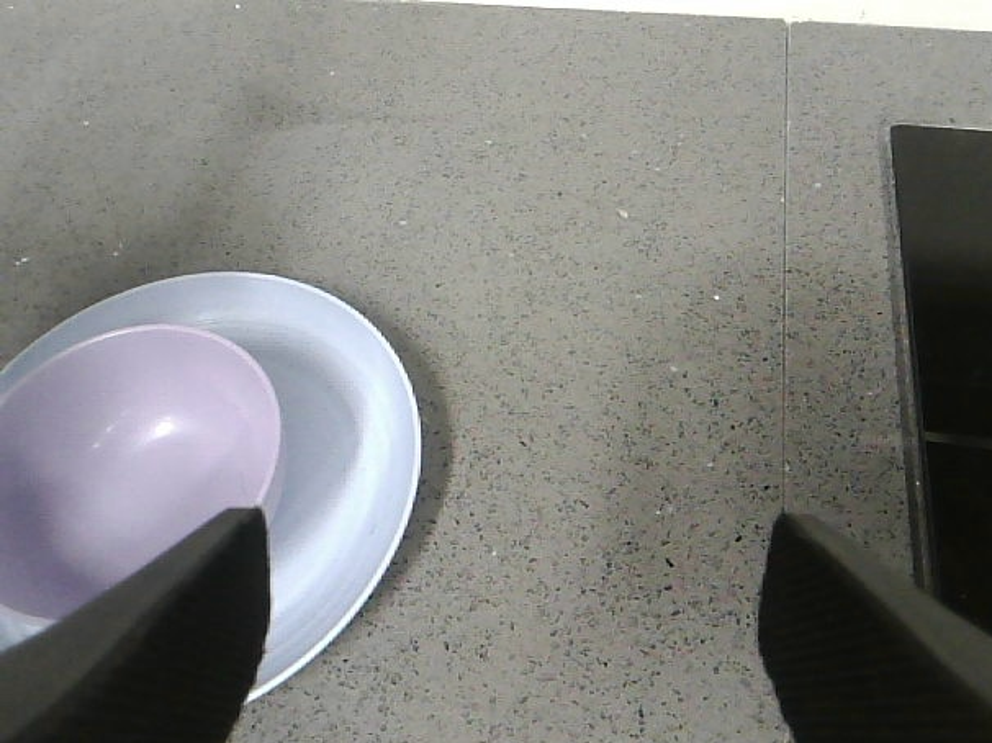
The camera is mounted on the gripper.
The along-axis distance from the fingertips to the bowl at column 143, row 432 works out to 26.3 centimeters.
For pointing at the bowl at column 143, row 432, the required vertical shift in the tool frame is down.
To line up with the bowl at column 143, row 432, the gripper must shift left.
